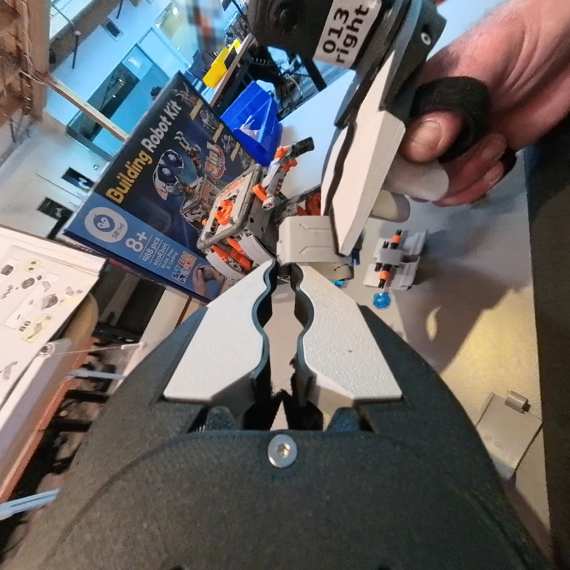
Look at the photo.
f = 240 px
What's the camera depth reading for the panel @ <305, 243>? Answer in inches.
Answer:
4.8
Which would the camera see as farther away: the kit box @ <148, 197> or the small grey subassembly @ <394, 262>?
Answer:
kit box
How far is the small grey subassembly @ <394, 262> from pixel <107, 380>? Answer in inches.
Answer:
135.3
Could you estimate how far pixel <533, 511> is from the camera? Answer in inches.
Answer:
4.8
